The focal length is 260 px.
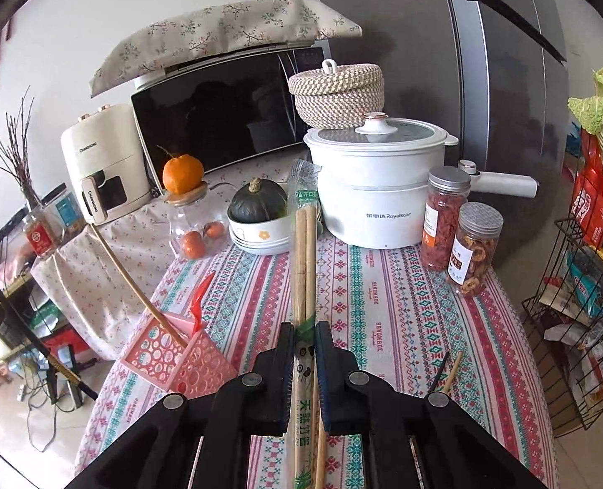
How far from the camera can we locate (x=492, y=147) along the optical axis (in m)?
0.39

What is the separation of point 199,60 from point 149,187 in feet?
1.15

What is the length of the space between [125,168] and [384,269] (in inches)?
24.44

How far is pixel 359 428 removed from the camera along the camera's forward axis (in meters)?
0.06

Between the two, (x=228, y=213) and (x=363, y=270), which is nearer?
(x=363, y=270)

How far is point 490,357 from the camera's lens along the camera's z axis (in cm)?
21.5

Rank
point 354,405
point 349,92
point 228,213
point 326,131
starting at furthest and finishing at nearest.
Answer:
point 228,213 → point 326,131 → point 349,92 → point 354,405

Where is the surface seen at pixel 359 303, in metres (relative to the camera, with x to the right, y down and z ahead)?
(0.077, 0.078, 0.327)

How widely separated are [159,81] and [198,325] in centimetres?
49.7

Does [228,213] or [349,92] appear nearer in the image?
[349,92]

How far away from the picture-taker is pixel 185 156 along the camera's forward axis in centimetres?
41.9

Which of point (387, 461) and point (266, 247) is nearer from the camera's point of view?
point (387, 461)

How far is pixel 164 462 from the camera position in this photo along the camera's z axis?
0.123ft

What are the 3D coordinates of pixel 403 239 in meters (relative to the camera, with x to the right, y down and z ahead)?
(0.155, -0.009, 0.372)

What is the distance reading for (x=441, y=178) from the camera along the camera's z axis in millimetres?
274

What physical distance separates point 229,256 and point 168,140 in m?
0.29

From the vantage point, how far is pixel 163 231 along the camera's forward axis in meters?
0.60

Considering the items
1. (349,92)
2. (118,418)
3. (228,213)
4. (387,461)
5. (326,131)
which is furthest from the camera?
(228,213)

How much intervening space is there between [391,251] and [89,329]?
0.82 meters

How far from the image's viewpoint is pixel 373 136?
0.35m

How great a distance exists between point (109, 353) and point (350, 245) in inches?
30.89

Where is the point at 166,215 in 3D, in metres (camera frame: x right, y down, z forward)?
(-0.342, -0.080, 0.587)

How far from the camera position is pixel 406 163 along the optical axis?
0.30 metres
